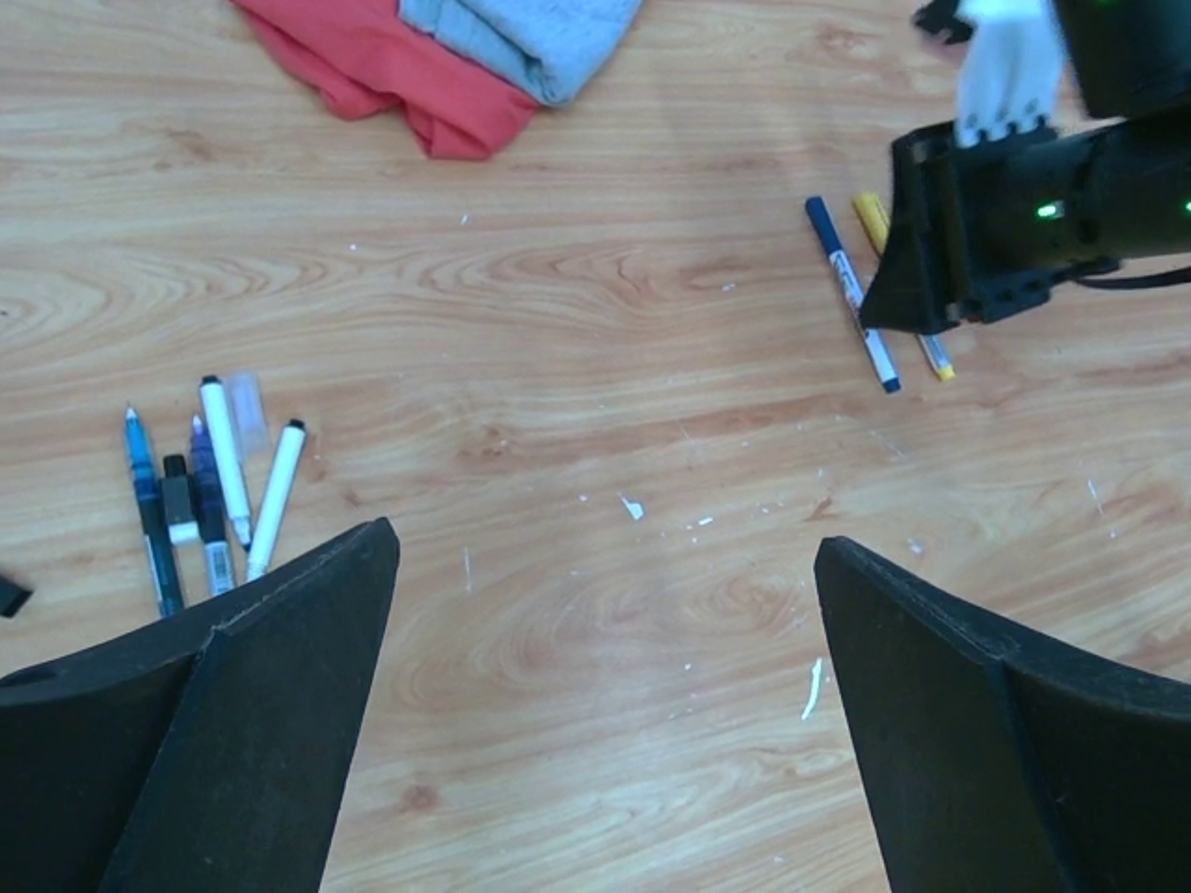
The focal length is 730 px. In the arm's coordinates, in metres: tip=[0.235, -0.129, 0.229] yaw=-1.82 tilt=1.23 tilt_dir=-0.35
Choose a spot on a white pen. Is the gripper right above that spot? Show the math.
White pen: pixel (213, 395)
Where the gripper would land: (480, 638)
Gap right in the image ≈ -0.136 m
Gap up in the image ≈ 0.103 m
Image right, in the arm's axes = (cos(yaw), sin(yaw)) = (cos(-1.82), sin(-1.82)) = (-0.247, -0.969)
Image up, in the arm's axes = (-sin(yaw), cos(yaw)) = (0.969, -0.247)
Move = gap right · image right + gap up · image up = -0.136 · (-0.247, -0.969) + 0.103 · (0.969, -0.247) = (0.133, 0.106) m
Target = tip + move = (0.235, -0.129) + (0.133, 0.106) = (0.368, -0.023) m
Length of the move = √(0.133² + 0.106²) = 0.170 m
Lined up (within 0.02 m)? 0.170 ≥ 0.02, so no
